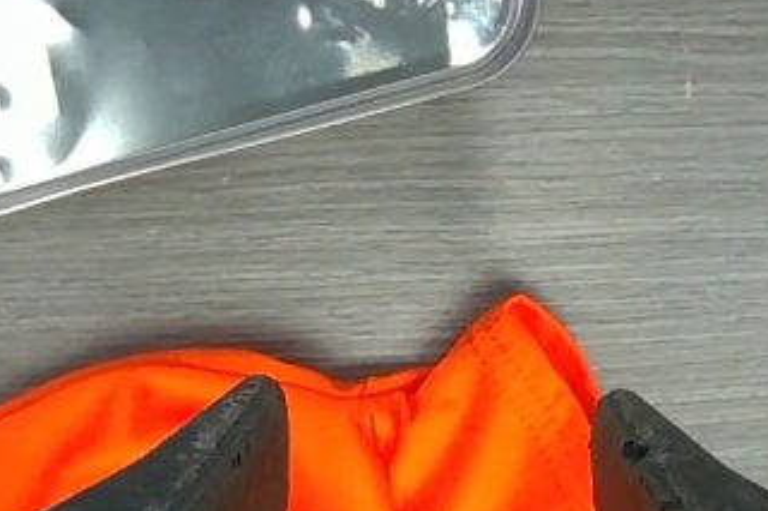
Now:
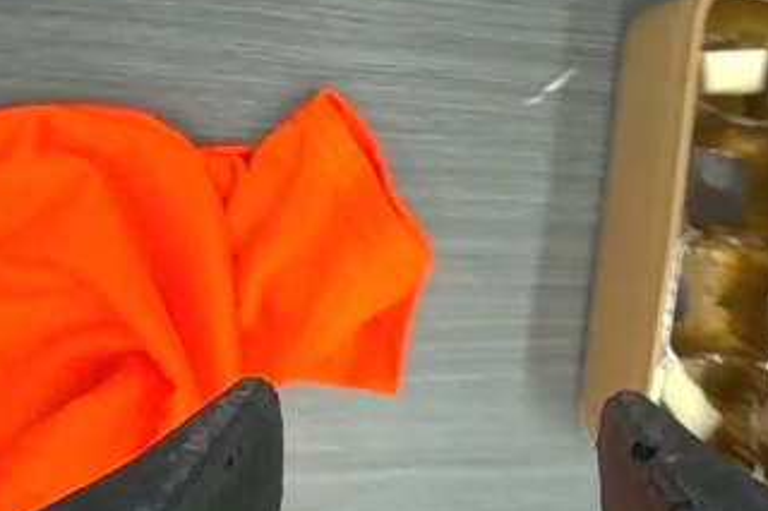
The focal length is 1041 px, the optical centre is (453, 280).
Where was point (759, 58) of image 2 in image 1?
out of view
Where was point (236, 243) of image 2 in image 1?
[404, 506]
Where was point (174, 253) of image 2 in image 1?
out of view
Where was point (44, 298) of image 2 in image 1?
out of view
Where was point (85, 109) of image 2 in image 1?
[191, 362]
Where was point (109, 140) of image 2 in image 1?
hidden
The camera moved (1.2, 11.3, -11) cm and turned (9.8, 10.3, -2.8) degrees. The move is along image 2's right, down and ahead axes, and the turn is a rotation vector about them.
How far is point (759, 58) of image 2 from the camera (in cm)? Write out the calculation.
In image 1: out of view, so can't triangulate
Estimated depth ≈ 38.1 cm
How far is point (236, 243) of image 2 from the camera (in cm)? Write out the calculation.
In image 1: (404, 506)
Lens distortion: small
Corrected for the turn = (404, 506) rotated by (-9.8, -10.3, 2.8) degrees = (188, 703)
Parallax in y = 703 - 243 = 460 px
Pixels from centre = 703 - 280 = 423 px
Depth = (focal length · move down - pixels from centre · move ahead) / parallax = (1041 · 11.3 - 423 · (-11)) / 460 = (11763.3 - (-4653)) / 460 = 16416.3 / 460 = 35.7 cm
